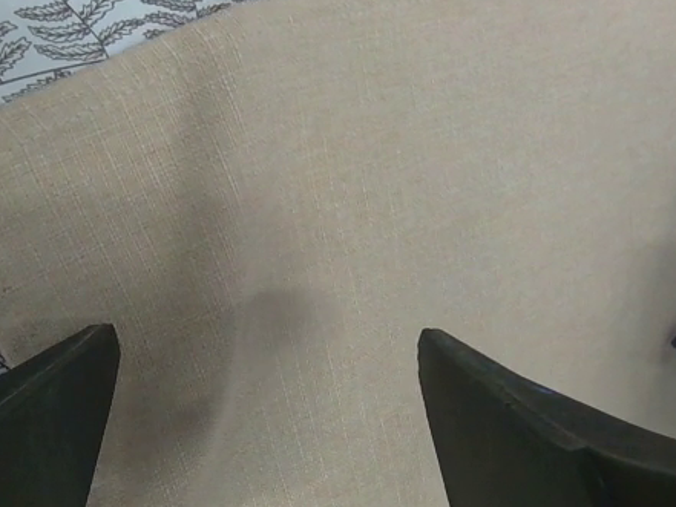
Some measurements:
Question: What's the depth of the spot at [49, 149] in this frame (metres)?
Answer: Roughly 0.132 metres

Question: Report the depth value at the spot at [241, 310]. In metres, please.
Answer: Roughly 0.168 metres

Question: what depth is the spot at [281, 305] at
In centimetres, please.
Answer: Roughly 17.5 centimetres

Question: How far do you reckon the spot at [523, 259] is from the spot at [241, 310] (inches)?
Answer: Roughly 4.6 inches

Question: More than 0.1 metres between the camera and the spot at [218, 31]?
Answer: Yes

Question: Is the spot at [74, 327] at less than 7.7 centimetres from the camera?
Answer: No

